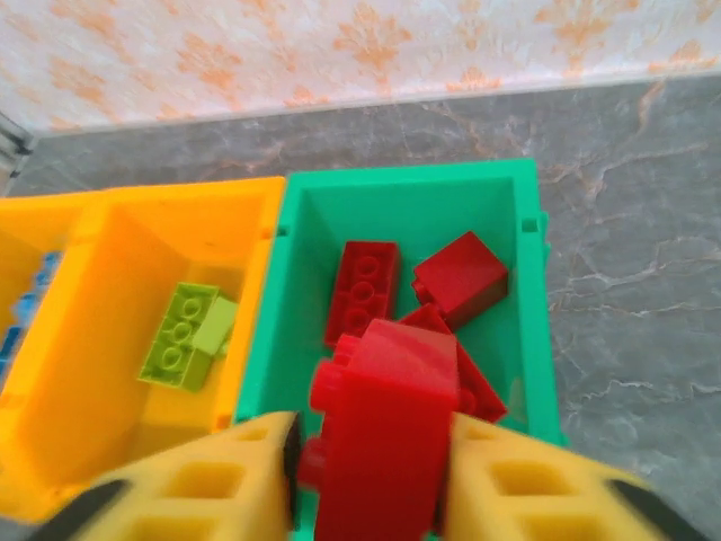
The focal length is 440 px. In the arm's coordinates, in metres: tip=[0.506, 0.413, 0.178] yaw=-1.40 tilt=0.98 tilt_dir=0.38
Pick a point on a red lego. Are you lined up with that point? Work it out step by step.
Red lego: pixel (389, 441)
Going straight down, the gripper lands at: (366, 432)
Offset right in the image: about 0.010 m
Offset up in the image: about -0.005 m
Image right, in the arm's axes = (cos(yaw), sin(yaw)) = (cos(-1.40), sin(-1.40)) = (0.170, -0.985)
Image up, in the arm's axes = (-sin(yaw), cos(yaw)) = (0.985, 0.170)
Move = offset right * image right + offset up * image up = 0.010 * (0.170, -0.985) + (-0.005) * (0.985, 0.170) = (-0.003, -0.011) m
Target = tip + move = (0.506, 0.413) + (-0.003, -0.011) = (0.503, 0.402) m
Distance to move = sqrt((-0.003)^2 + (-0.011)^2) = 0.011 m
Lined up (within 0.02 m)? 0.011 < 0.02, so yes
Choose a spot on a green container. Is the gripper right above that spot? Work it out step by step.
Green container: pixel (394, 192)
Going straight down, the gripper lands at: (366, 432)
Offset right in the image: about -0.008 m (measured parallel to the ground, though from here the point appears right of the landing spot)
Offset up in the image: about 0.120 m
Image right, in the arm's axes = (cos(yaw), sin(yaw)) = (cos(-1.40), sin(-1.40)) = (0.170, -0.985)
Image up, in the arm's axes = (-sin(yaw), cos(yaw)) = (0.985, 0.170)
Move = offset right * image right + offset up * image up = -0.008 * (0.170, -0.985) + 0.120 * (0.985, 0.170) = (0.117, 0.028) m
Target = tip + move = (0.506, 0.413) + (0.117, 0.028) = (0.623, 0.441) m
Distance to move = sqrt(0.117^2 + 0.028^2) = 0.120 m
Lined up (within 0.02 m)? 0.120 >= 0.02, so no
